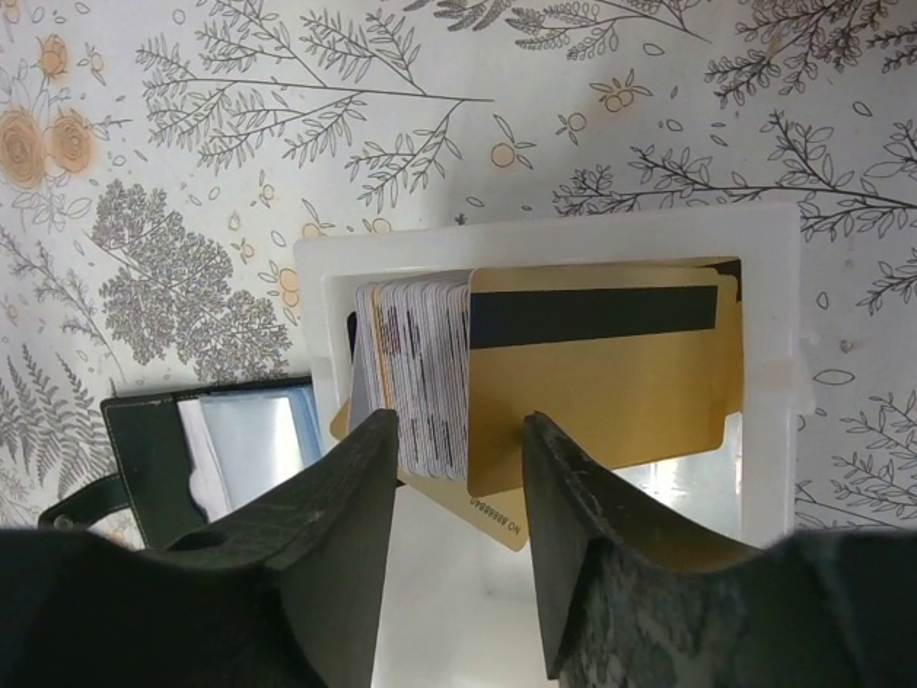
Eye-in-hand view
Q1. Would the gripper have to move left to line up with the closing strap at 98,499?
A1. yes

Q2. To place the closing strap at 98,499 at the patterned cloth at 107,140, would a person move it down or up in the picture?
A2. up

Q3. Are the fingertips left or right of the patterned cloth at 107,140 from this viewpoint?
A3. right

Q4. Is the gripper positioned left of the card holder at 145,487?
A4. no

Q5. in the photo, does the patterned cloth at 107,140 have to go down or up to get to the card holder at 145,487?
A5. down

